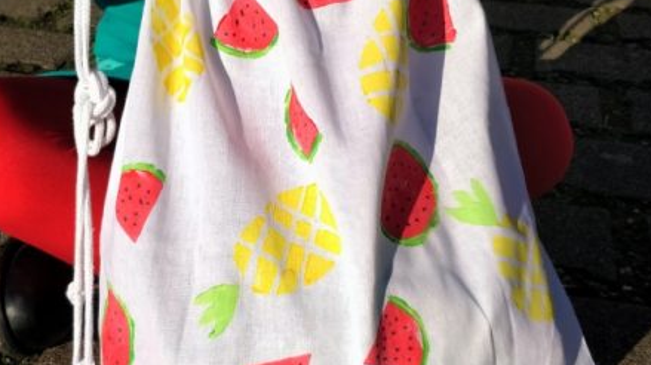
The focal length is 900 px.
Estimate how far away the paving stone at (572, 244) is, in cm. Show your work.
Opposite edges: (594, 207), (594, 279)
Physical size ≈ 16.2 cm
Size in the image = 279 − 207 = 72 px
Distance from the camera = focal length × physical size ÷ size in the image = 900 × 16.2 ÷ 72 = 202.5 cm
